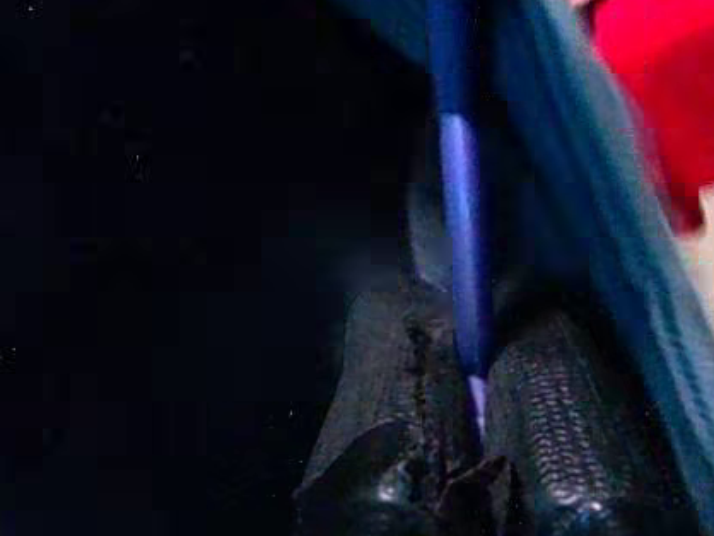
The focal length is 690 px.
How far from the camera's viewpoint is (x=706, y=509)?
0.07m

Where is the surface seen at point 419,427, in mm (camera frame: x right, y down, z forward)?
(6, 15, 65)

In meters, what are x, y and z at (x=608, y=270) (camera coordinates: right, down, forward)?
(0.029, 0.000, 0.076)

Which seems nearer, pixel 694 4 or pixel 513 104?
pixel 513 104

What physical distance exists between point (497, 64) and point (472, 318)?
0.03 metres

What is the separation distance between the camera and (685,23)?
1.649 feet

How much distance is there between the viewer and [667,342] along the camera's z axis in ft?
0.24

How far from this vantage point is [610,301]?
0.08 metres

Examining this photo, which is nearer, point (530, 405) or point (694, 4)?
point (530, 405)

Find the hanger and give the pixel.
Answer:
(458,164)

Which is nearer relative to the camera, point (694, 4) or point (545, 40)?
point (545, 40)

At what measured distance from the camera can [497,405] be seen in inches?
2.62

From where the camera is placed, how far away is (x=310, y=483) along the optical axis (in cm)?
6.3

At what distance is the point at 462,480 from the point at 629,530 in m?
0.01

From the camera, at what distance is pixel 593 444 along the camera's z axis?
5.9 cm

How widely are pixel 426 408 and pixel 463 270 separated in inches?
0.68

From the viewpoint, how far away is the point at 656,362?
73 mm
